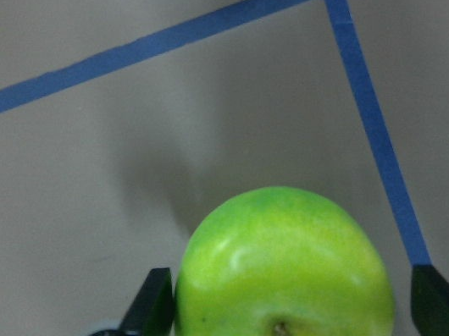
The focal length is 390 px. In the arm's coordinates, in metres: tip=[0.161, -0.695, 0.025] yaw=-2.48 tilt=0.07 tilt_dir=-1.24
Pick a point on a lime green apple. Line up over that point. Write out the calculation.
Lime green apple: pixel (278, 263)
Where the gripper would land: (289, 275)
Offset right in the image ≈ -0.006 m
Offset up in the image ≈ 0.014 m
Image right, in the arm's axes = (cos(yaw), sin(yaw)) = (cos(-2.48), sin(-2.48)) = (-0.789, -0.614)
Image up, in the arm's axes = (-sin(yaw), cos(yaw)) = (0.614, -0.789)
Move = offset right × image right + offset up × image up = -0.006 × (-0.789, -0.614) + 0.014 × (0.614, -0.789) = (0.013, -0.007) m
New position = tip + move = (0.161, -0.695) + (0.013, -0.007) = (0.174, -0.702) m
Distance to move = √(0.013² + (-0.007)²) = 0.015 m
Lined up to begin with (within 0.02 m)? 0.015 < 0.02, so yes
